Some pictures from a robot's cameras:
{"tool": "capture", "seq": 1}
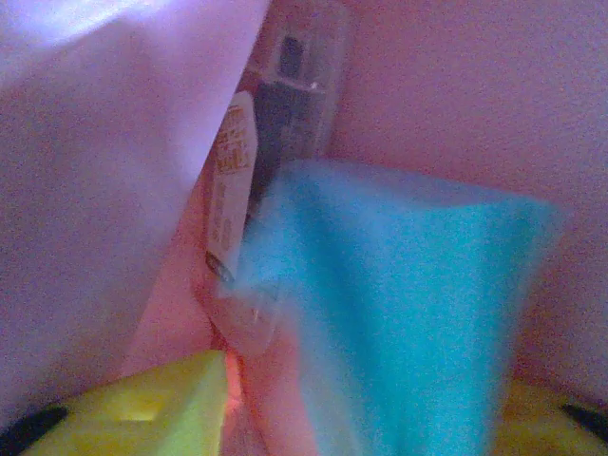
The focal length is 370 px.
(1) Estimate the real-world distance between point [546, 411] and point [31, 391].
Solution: They're about 8.9cm apart.
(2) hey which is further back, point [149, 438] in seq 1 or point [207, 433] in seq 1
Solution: Farther: point [207, 433] in seq 1
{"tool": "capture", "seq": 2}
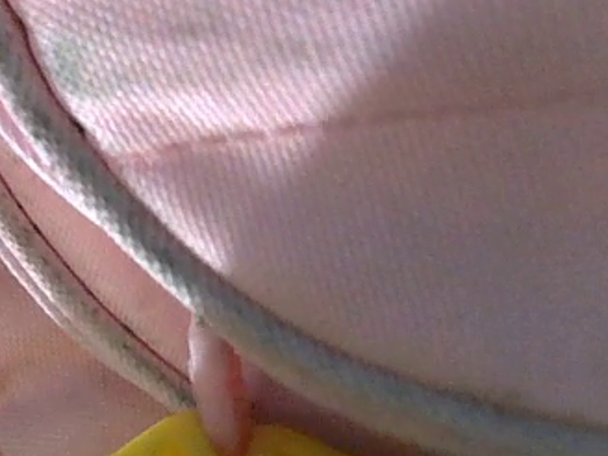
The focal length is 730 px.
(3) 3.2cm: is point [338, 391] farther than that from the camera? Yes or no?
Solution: yes
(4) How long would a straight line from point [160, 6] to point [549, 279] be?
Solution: Just about 4.1cm.
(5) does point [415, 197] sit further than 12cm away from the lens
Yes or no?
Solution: no
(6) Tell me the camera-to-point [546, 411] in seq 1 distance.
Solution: 6.1cm.
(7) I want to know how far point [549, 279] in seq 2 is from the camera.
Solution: Maybe 6.6cm.
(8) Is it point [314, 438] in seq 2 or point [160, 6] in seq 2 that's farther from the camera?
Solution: Point [314, 438] in seq 2 is further.
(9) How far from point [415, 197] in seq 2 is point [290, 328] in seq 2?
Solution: The distance is about 2.0cm.
